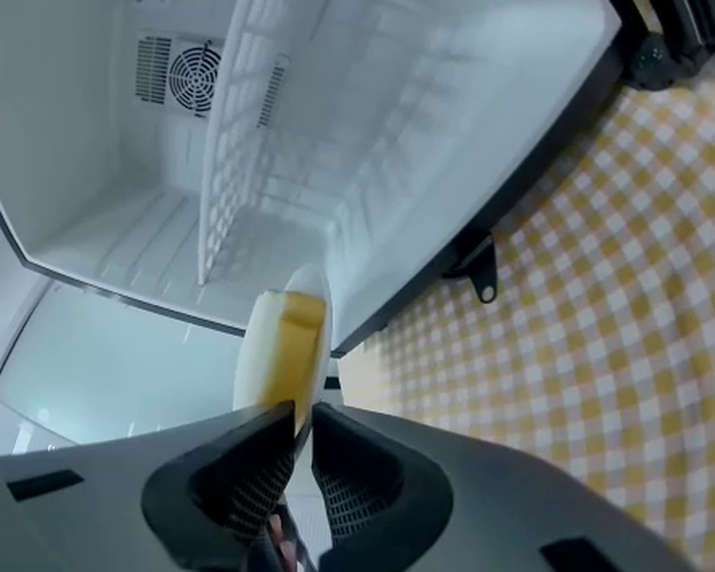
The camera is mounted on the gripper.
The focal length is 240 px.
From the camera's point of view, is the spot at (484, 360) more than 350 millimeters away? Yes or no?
No
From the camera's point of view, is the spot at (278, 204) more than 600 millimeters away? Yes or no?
No
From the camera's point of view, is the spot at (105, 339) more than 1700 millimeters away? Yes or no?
No
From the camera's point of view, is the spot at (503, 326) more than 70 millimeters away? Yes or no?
Yes
